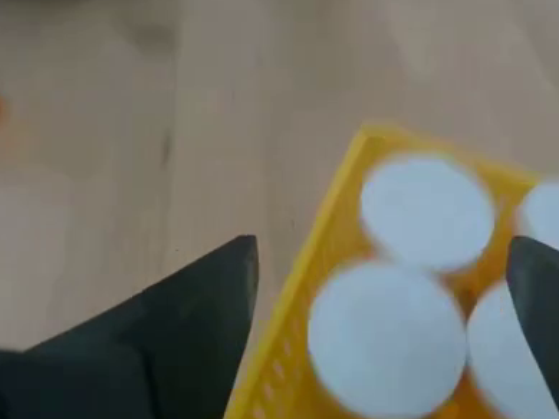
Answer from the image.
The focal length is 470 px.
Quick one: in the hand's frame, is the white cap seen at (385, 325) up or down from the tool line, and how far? down 0.02 metres
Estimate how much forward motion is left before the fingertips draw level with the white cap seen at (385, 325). 0.01 metres
